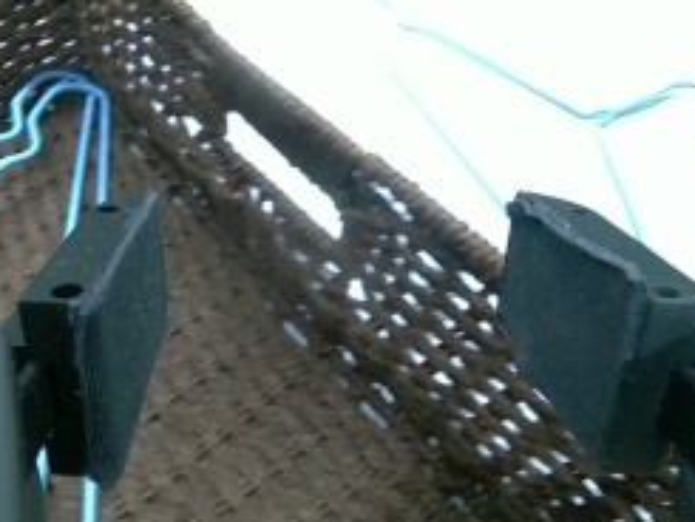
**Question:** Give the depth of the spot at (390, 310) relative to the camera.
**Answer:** Relative to the camera, the spot at (390, 310) sits at a depth of 9.1 inches.

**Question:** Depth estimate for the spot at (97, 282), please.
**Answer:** The depth of the spot at (97, 282) is 3.1 inches.

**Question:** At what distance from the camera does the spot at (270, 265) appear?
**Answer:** The spot at (270, 265) appears at a camera distance of 11.3 inches.

